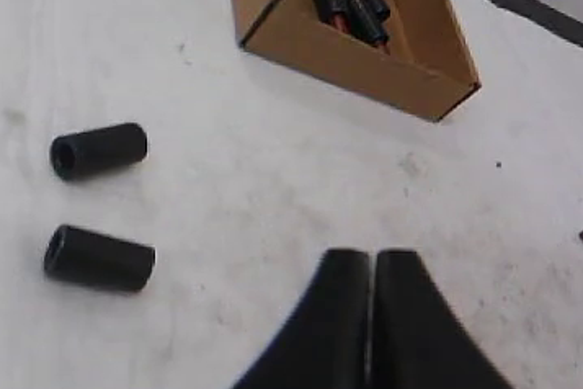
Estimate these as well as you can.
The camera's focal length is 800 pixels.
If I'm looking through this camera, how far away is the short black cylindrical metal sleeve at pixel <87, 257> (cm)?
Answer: 27.3 cm
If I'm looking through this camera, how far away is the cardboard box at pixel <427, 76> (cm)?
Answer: 47.0 cm
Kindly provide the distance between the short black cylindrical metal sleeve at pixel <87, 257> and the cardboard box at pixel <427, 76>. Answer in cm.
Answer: 24.4 cm
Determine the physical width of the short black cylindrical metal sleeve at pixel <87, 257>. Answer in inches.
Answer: 0.7 in
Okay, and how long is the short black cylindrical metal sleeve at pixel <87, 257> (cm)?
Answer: 3.5 cm
